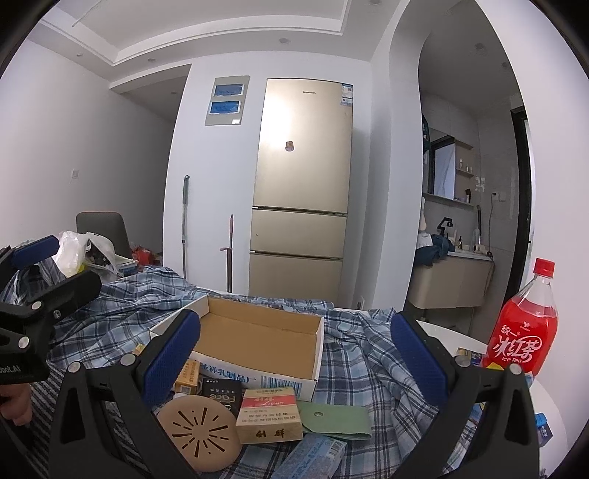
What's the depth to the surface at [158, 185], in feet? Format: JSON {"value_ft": 10.1}
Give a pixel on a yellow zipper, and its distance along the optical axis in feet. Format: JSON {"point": null, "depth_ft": null}
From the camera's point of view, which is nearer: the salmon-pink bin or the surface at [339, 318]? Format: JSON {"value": null}
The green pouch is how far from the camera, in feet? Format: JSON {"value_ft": 0.6}
